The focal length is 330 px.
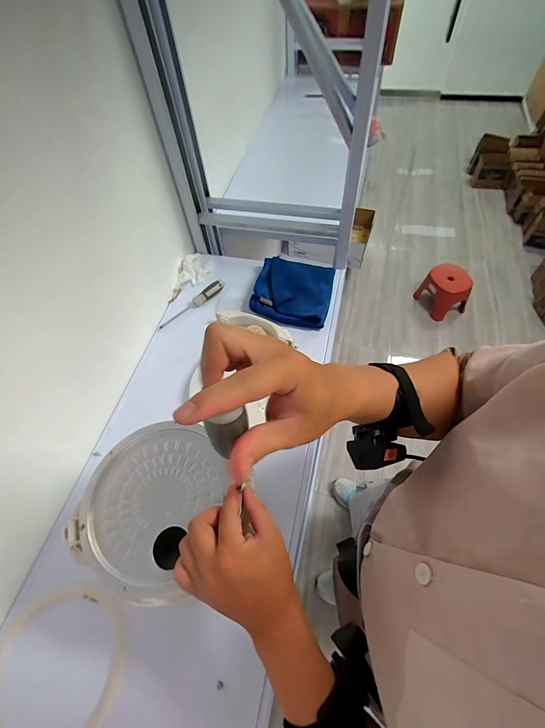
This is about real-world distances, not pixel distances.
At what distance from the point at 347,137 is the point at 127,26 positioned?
16.16 inches

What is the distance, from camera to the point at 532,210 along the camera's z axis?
2176mm

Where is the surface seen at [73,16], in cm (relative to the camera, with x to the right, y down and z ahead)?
(-28.0, -48.9, 46.9)

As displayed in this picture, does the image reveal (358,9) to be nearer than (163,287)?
No

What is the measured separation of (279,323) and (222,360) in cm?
53.2

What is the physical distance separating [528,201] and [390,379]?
2651 millimetres

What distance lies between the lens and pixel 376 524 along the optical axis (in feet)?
1.27

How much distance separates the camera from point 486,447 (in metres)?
0.26

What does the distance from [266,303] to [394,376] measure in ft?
1.55

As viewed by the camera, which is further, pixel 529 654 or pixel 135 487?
pixel 135 487

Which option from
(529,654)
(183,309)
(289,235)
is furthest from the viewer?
(289,235)

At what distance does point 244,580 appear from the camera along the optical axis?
1.006 feet

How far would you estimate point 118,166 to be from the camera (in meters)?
0.64

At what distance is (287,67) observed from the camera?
5.263 ft

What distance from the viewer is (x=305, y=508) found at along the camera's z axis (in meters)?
1.43

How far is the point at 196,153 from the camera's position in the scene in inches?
30.49

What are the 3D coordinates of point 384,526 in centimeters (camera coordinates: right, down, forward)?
(12.3, 17.8, 36.4)

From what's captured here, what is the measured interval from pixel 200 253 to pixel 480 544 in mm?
897

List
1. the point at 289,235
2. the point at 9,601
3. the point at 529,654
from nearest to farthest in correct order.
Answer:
the point at 529,654 → the point at 9,601 → the point at 289,235

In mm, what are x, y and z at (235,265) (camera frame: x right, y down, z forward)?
(-97, -261, 885)

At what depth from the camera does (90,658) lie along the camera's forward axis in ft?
1.54

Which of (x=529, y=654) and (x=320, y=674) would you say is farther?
(x=320, y=674)

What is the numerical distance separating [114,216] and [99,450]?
46.9 centimetres
